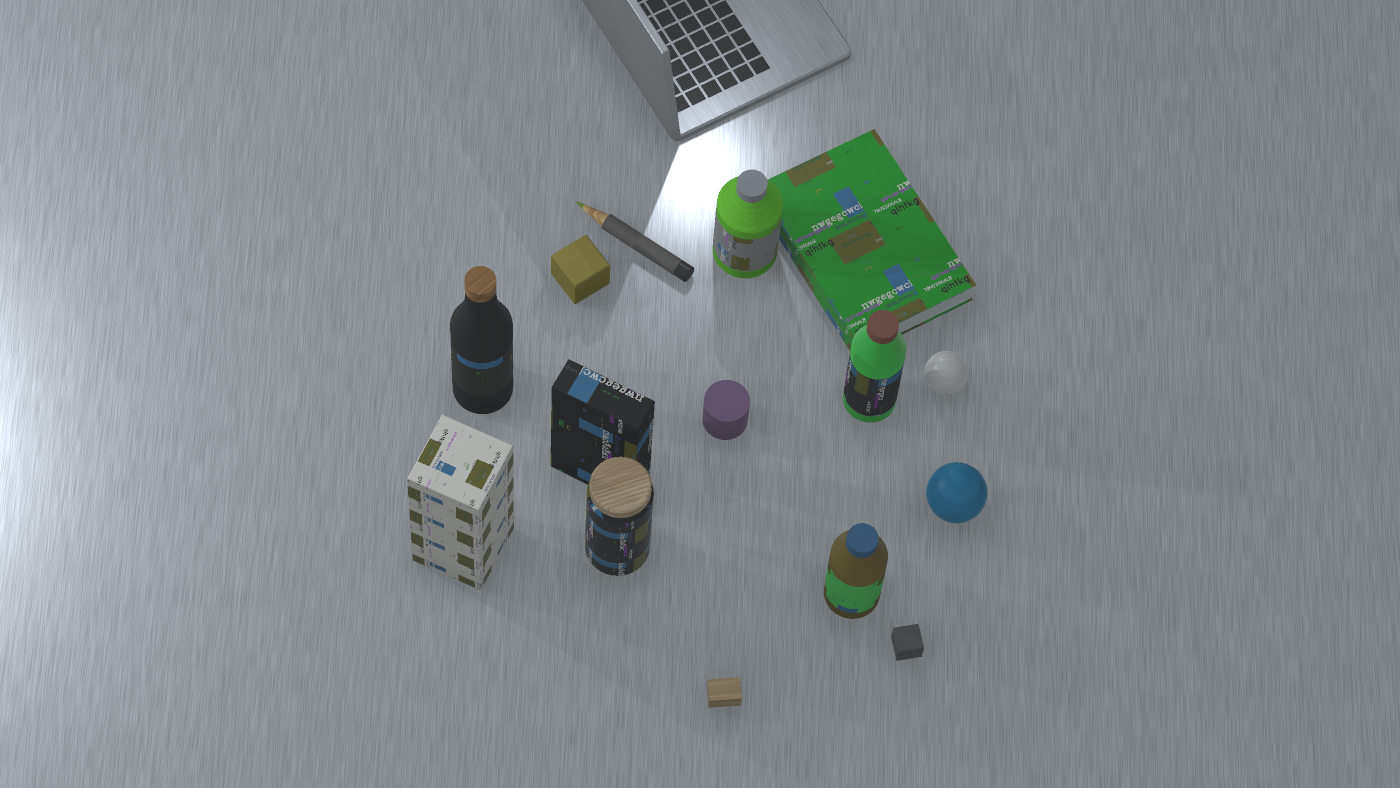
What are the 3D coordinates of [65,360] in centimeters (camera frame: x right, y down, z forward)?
(-62.5, -3.3, 382.7)

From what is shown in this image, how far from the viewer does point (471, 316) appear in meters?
3.664

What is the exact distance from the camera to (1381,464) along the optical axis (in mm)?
3837

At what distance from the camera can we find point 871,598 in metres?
3.709

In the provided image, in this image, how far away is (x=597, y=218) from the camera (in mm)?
3905

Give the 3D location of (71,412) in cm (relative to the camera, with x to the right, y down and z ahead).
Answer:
(-61.5, 1.8, 380.3)

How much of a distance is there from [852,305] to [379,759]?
65.5 cm

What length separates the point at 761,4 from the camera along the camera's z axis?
4.021 meters

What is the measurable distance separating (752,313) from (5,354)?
74.0 centimetres

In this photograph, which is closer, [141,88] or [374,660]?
[374,660]

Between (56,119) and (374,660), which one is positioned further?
(56,119)

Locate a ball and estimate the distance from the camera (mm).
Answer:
(956, 492), 3743 mm

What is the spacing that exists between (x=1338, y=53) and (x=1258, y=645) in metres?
0.675

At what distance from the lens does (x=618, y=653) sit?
371.8 cm

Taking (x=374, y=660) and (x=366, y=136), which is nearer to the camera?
(x=374, y=660)

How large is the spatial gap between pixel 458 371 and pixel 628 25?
39.5cm

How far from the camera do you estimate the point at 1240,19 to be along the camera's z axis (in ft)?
13.289

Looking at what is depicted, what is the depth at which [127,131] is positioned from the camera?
3.940 metres
